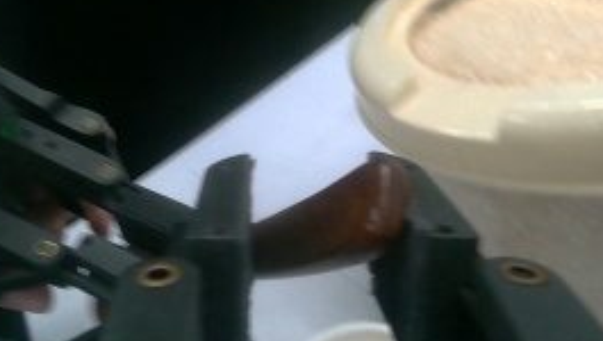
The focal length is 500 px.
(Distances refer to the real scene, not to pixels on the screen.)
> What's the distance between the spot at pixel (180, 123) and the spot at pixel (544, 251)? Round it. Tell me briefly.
Estimated: 116 cm.
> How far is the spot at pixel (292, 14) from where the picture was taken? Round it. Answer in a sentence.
The depth is 136 cm.
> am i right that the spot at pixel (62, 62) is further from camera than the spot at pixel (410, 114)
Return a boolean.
True
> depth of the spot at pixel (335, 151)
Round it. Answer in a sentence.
It's roughly 44 cm from the lens.
